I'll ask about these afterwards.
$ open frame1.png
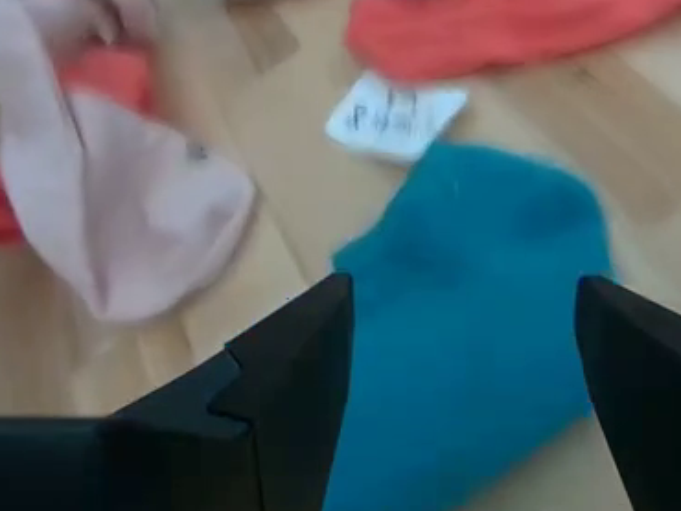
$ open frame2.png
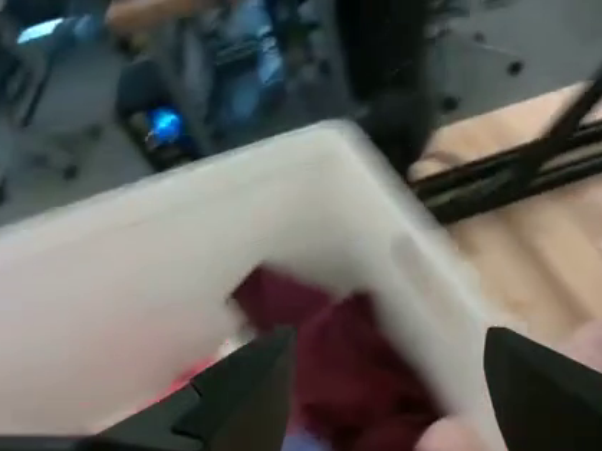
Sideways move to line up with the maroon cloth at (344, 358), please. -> left: 1.3 cm
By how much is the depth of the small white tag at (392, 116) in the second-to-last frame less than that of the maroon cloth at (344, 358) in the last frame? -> 10.2 cm
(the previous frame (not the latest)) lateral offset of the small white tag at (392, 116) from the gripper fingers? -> left: 1.8 cm
